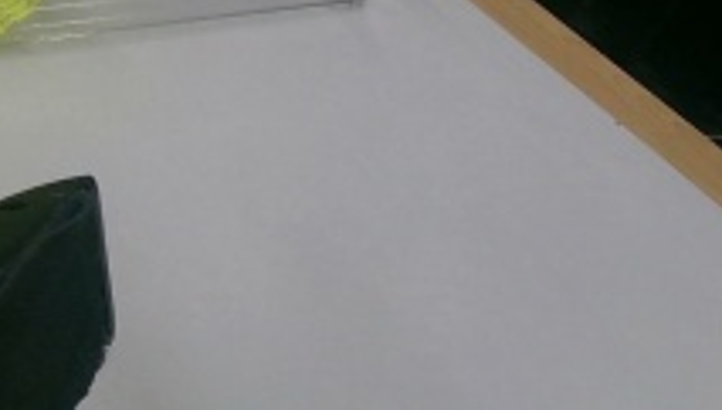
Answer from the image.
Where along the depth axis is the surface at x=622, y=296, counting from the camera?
0.289 m
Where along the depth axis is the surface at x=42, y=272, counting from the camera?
0.075 m
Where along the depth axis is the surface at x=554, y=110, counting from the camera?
0.365 m
